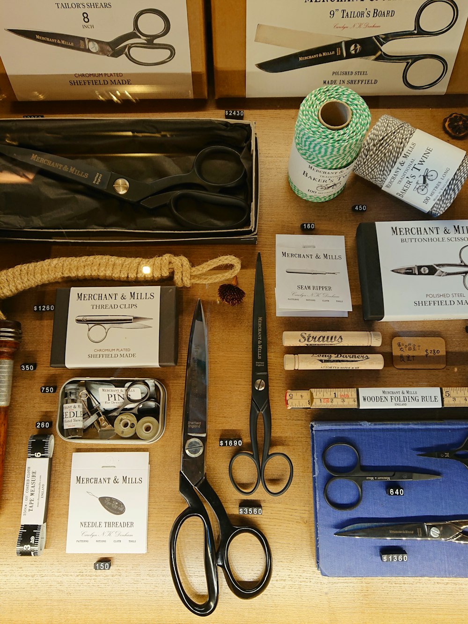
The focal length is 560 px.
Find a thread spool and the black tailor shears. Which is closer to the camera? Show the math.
Thread spool: at (327, 142), depth ≈ 43.9 cm
Black tailor shears: at (204, 489), depth ≈ 48.5 cm
Depths: 43.9 < 48.5
Closer: thread spool
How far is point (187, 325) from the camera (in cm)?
51.7
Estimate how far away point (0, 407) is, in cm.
49.6
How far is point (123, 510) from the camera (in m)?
0.494
